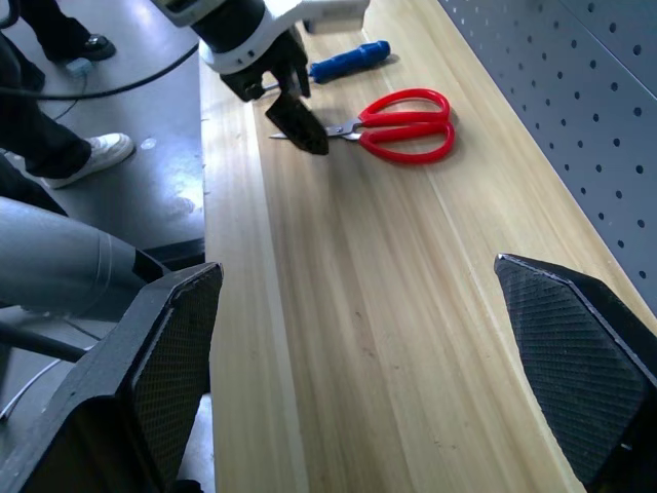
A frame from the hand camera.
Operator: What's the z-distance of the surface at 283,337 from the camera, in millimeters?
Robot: It's roughly 267 mm from the lens.
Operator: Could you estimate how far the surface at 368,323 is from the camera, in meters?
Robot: 0.264 m or so.
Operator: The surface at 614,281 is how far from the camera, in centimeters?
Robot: Looks like 26.4 cm.
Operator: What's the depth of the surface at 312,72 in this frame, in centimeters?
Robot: 41.0 cm or so.
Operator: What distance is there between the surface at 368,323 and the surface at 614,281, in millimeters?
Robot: It comes to 166 mm.
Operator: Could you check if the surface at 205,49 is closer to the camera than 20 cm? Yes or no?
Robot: no
